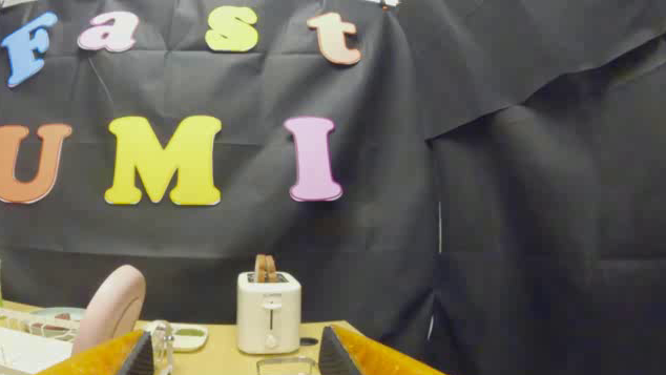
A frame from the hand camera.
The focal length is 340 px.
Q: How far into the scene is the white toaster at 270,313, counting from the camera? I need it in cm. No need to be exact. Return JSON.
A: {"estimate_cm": 56}
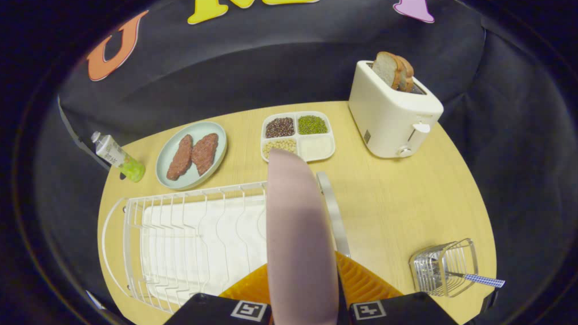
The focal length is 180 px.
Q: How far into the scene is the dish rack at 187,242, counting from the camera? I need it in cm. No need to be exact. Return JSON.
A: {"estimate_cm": 28}
